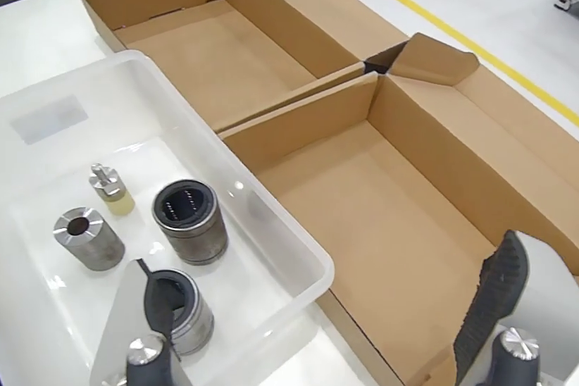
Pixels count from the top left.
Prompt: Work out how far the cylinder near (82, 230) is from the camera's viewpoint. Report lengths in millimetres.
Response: 286 millimetres

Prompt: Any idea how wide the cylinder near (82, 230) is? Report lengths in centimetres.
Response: 4.0 centimetres

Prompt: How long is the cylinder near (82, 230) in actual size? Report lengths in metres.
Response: 0.060 metres

